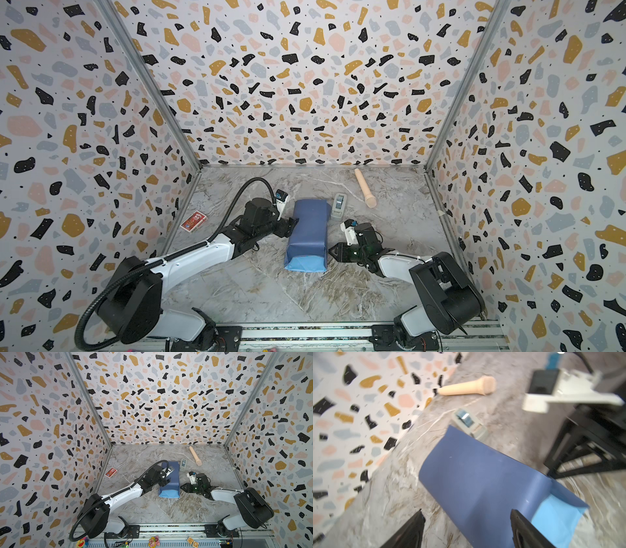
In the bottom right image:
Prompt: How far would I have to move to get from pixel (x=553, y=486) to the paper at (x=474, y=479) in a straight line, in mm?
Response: 120 millimeters

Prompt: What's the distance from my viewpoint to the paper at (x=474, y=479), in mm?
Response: Depth: 183 millimeters.

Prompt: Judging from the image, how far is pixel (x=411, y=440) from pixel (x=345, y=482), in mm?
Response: ~271 millimeters

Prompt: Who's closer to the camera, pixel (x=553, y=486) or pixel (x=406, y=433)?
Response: Going with pixel (x=553, y=486).

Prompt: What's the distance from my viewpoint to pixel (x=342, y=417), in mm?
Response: Somewhere near 336 millimeters.

